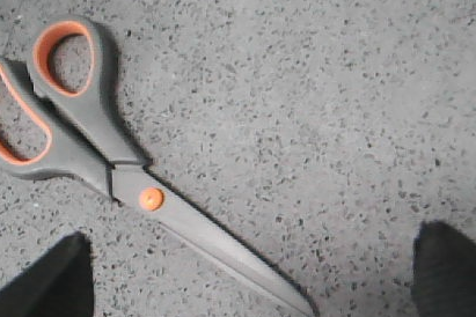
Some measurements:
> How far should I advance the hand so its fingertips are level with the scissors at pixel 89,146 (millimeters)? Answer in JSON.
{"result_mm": 138}
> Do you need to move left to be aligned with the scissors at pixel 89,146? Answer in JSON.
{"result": true}
